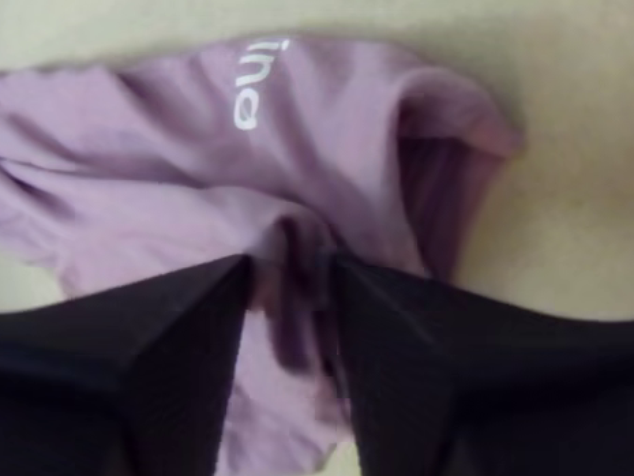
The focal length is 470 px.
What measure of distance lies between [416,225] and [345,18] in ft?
0.230

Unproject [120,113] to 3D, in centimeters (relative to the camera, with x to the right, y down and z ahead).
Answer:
(-7.6, -4.6, 16.5)

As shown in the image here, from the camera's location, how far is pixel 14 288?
13.06 inches

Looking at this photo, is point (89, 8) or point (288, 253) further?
point (89, 8)

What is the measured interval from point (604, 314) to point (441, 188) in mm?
64

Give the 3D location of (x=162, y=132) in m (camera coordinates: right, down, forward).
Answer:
(-0.054, -0.036, 0.156)

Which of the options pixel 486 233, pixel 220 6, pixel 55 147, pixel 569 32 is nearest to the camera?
pixel 569 32

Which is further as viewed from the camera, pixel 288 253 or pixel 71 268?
pixel 71 268

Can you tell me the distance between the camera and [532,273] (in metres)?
0.129

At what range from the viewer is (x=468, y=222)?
0.133 metres

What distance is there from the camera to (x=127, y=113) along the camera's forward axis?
16.2 cm

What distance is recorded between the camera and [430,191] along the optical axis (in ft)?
0.422

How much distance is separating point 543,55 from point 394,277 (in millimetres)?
80

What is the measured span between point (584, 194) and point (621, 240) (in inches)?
0.71

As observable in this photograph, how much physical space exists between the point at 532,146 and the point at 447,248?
3.8cm

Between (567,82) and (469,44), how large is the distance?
1.22 inches

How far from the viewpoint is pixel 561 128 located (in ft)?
0.377

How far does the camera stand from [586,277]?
0.121 metres

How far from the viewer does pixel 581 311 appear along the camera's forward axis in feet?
0.404

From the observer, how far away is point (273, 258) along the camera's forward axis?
0.387 feet

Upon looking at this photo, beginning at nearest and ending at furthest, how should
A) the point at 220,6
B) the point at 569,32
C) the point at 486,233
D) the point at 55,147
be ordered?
the point at 569,32 < the point at 486,233 < the point at 220,6 < the point at 55,147

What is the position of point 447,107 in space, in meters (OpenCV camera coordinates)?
(0.031, -0.030, 0.104)
